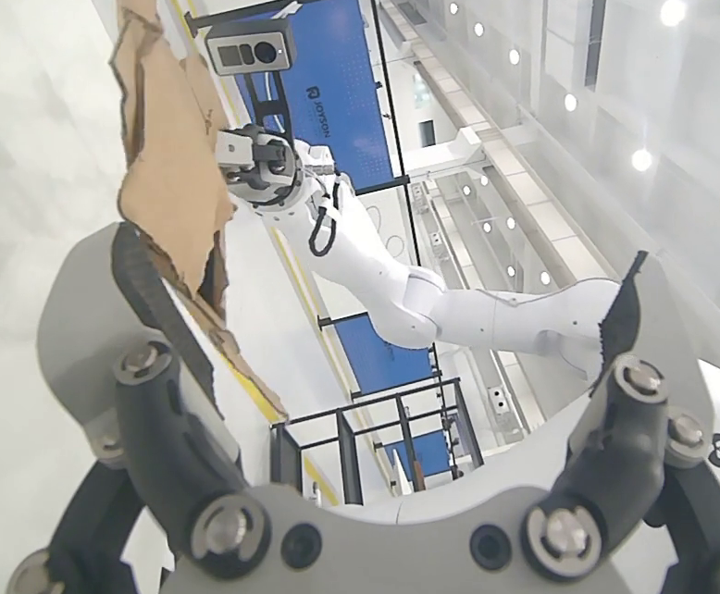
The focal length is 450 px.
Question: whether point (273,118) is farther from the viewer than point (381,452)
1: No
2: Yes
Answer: 1

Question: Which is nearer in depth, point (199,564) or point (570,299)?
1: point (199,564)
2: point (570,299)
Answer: 1

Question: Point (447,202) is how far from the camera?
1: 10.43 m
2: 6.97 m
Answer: 2

